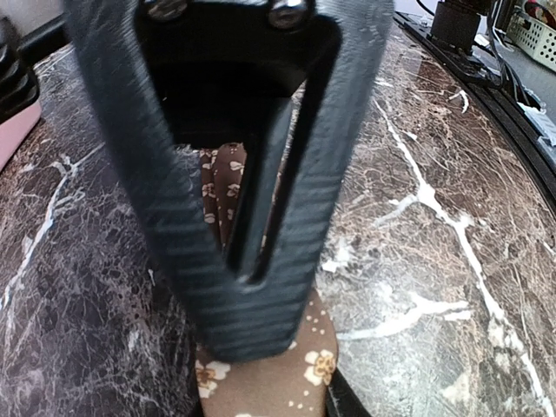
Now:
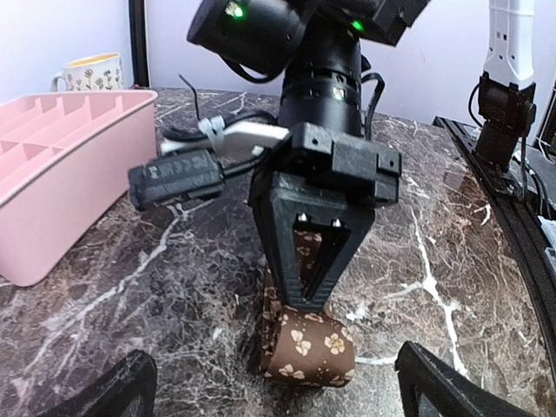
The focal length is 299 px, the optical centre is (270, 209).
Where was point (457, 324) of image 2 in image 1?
[476, 246]
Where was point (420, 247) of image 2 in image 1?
[400, 145]
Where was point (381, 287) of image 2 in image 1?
[363, 210]
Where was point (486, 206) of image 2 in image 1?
[461, 92]
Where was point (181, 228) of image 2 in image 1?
[69, 190]
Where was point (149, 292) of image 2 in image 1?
[38, 295]
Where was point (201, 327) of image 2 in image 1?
[110, 336]
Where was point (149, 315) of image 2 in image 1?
[43, 332]
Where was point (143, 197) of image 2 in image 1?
moved
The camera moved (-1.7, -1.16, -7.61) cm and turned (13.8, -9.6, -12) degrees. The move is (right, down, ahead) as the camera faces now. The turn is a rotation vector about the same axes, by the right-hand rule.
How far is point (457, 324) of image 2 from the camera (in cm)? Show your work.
In image 1: (476, 246)
Lens distortion: too large to triangulate
Depth ≈ 17.8 cm
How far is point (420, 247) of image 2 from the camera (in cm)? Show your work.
In image 1: (400, 145)
Lens distortion: too large to triangulate
Depth ≈ 24.2 cm
